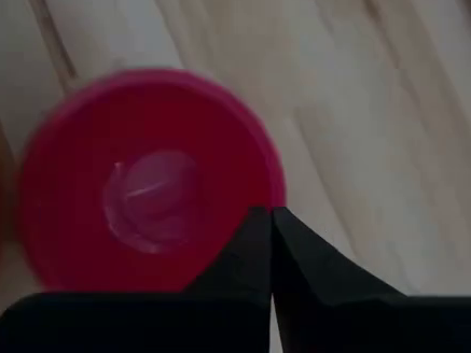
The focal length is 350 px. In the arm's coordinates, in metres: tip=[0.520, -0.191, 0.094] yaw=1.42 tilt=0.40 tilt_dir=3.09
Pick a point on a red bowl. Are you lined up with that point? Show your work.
Red bowl: at (152, 164)
Spot straight below the gripper: (259, 200)
Gap right in the picture ~ -0.056 m
Gap up in the picture ~ 0.020 m
Picture right, in the arm's axes = (cos(yaw), sin(yaw)) = (cos(1.42), sin(1.42)) = (0.150, 0.989)
Picture up, in the arm's axes = (-sin(yaw), cos(yaw)) = (-0.989, 0.150)
Move = gap right * picture right + gap up * picture up = -0.056 * (0.150, 0.989) + 0.020 * (-0.989, 0.150) = (-0.028, -0.052) m
Target = tip + move = (0.520, -0.191) + (-0.028, -0.052) = (0.492, -0.243) m
Length of the move = sqrt((-0.028)**2 + (-0.052)**2) = 0.059 m
Lined up (within 0.02 m)? 0.059 >= 0.02, so no
